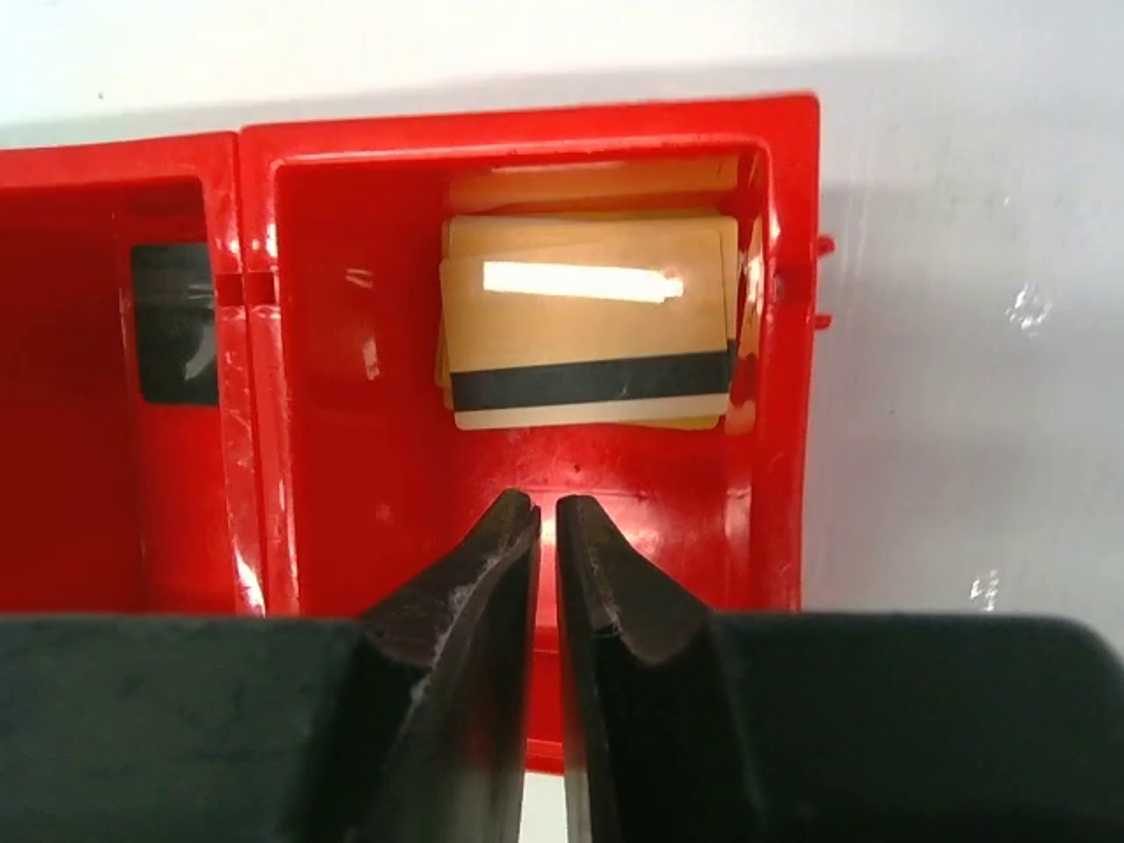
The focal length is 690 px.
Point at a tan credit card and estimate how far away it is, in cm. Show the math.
Location: (583, 325)
Endpoints: (446, 338), (724, 321)
Apparent span = sqrt((724 - 446)**2 + (338 - 321)**2) = 279 px
Real span ~ 8.5 cm
Distance from the camera = focal length * real span / apparent span = 690 * 8.5 / 279 = 21.0 cm
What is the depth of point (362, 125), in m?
0.148
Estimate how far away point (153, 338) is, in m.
0.244
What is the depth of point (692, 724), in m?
0.034
